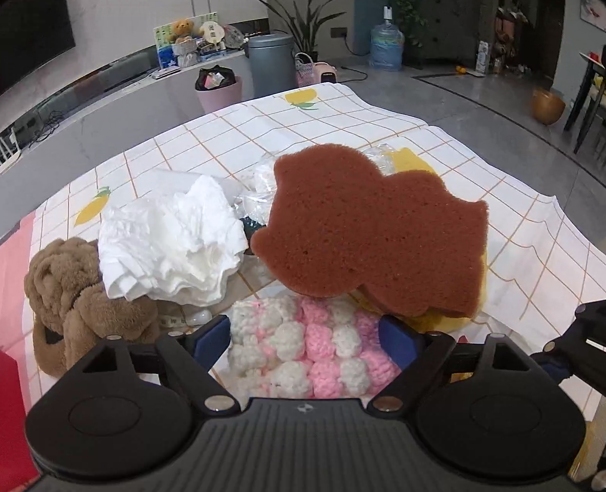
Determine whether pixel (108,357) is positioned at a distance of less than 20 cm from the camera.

yes

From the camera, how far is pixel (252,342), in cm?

12 cm

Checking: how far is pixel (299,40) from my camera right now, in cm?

148 cm

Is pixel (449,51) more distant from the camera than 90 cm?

yes

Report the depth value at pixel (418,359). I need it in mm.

77 mm

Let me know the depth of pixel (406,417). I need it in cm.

6 cm

